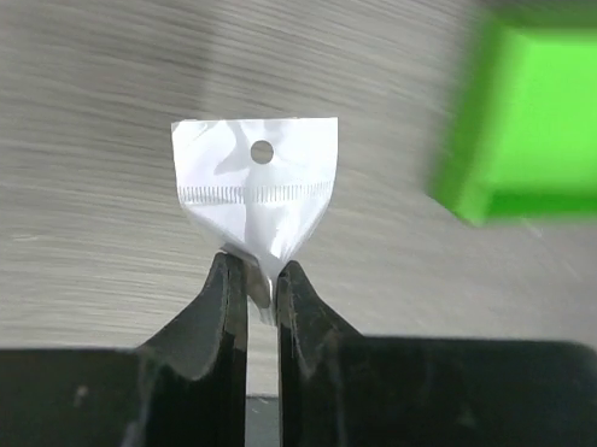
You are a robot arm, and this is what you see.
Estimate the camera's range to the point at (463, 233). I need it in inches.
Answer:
Estimated at 9.5 in.
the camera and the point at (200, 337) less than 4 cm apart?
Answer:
No
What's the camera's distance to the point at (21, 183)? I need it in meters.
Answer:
Maybe 0.169 m.
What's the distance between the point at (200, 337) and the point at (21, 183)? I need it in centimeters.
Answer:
Around 12.6 cm.
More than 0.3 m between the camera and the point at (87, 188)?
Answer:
No
